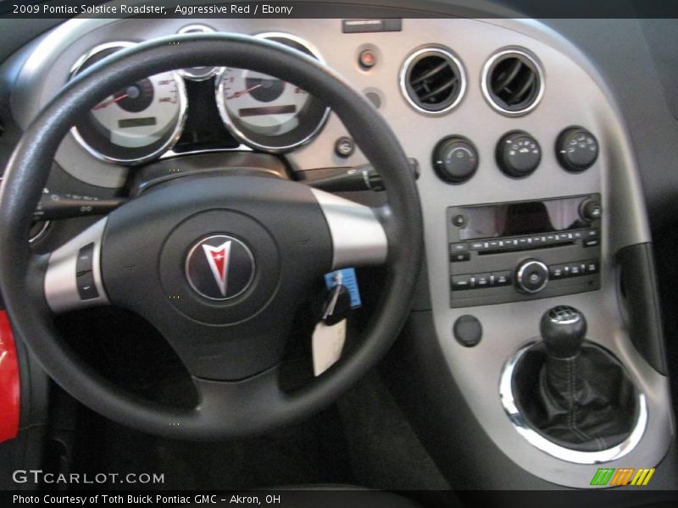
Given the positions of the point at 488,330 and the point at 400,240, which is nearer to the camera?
the point at 400,240

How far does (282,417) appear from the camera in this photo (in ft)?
2.54

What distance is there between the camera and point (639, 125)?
1.10 metres

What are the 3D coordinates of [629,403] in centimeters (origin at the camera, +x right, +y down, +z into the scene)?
(45, 23, 100)

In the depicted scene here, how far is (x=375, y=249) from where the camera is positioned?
774 millimetres

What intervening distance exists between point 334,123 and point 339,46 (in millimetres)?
116

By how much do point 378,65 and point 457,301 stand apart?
1.27ft

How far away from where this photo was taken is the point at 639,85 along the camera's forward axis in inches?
43.4

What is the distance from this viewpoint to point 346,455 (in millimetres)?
1412

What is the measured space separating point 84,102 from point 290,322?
35cm

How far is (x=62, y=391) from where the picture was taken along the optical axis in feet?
3.44

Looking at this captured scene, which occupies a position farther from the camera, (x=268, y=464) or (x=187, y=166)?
(x=268, y=464)

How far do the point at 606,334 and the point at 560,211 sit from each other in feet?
0.72

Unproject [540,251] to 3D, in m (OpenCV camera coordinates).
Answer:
(0.32, 0.00, 1.03)

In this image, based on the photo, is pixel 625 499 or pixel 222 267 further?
pixel 625 499

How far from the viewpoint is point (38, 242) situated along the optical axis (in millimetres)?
889

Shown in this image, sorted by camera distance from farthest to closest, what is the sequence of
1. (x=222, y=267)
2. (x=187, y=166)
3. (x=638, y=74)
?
(x=638, y=74) > (x=187, y=166) > (x=222, y=267)

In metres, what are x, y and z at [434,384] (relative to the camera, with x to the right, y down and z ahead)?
(0.15, 0.21, 1.02)

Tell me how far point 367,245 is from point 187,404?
31.3 inches

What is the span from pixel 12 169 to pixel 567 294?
2.72 ft

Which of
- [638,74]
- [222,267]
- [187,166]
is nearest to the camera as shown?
[222,267]

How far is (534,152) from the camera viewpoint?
1.00 meters

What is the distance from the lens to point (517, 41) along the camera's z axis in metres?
1.01
